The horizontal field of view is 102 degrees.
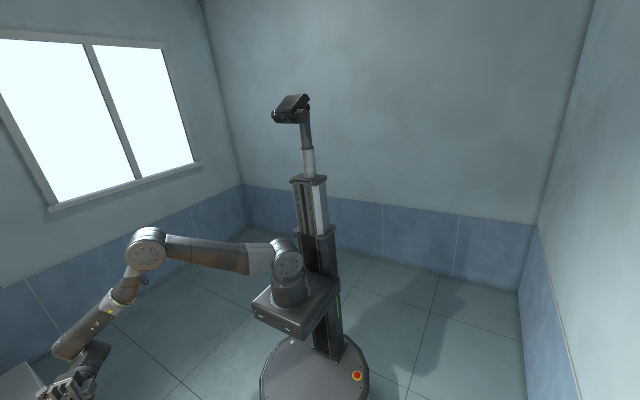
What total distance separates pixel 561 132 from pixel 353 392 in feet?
5.856

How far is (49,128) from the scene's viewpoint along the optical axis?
1730 mm

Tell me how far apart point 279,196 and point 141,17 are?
192.5 cm

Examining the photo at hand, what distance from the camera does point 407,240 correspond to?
2.275m

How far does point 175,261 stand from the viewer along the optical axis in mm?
2601

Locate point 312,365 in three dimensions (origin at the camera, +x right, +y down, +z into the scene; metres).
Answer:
(-0.039, 0.853, 1.337)

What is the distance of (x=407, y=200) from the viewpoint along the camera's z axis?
214.0cm

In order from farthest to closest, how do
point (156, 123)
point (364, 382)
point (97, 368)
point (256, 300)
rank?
point (156, 123) > point (364, 382) > point (256, 300) > point (97, 368)

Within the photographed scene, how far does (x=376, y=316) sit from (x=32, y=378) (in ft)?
5.847

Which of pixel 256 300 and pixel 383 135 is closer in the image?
pixel 256 300

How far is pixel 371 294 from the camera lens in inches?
82.19

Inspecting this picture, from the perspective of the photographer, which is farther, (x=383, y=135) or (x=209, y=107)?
(x=209, y=107)

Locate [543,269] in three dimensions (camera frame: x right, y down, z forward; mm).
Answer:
(1201, 374, 1394)

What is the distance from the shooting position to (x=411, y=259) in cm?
232.8

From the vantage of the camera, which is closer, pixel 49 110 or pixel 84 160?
pixel 49 110

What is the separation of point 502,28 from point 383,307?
6.301ft

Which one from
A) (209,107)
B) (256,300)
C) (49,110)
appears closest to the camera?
(256,300)

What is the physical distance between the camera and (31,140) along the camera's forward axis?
5.475 ft

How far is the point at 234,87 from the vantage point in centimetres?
265.7

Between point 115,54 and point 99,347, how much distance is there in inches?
84.80

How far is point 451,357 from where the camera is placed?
5.113 feet

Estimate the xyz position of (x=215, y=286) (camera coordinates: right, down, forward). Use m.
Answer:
(-0.951, 0.787, 2.361)

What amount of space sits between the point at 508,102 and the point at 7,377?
2.786 meters
